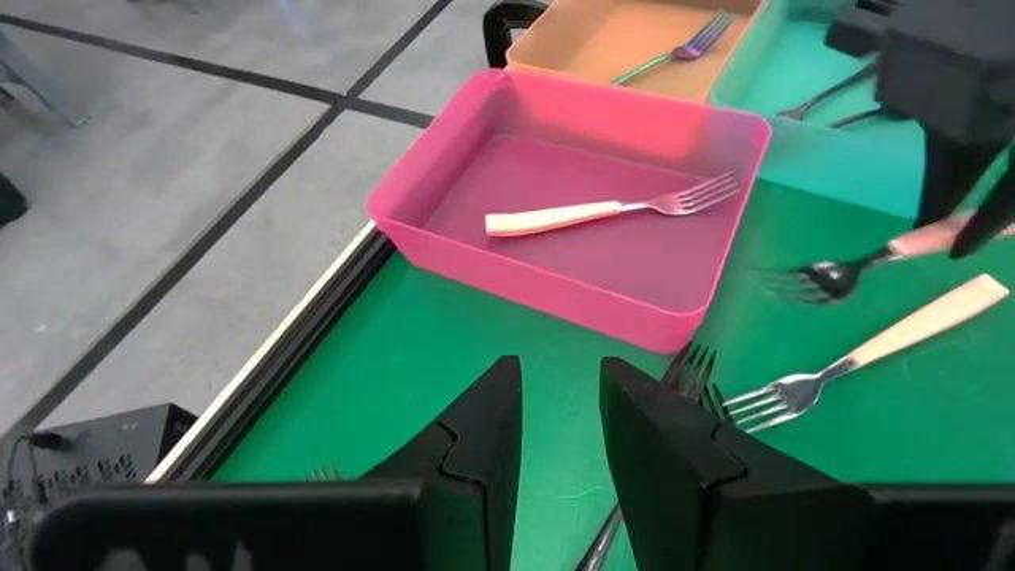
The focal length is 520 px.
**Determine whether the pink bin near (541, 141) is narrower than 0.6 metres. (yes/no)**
Yes

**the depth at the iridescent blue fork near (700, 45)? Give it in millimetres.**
531 millimetres

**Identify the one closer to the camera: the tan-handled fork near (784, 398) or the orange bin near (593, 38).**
The tan-handled fork

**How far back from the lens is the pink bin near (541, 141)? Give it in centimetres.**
48.7 centimetres

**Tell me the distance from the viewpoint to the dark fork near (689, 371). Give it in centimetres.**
34.0 centimetres

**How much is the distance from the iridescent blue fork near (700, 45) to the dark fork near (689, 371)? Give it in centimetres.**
37.2 centimetres

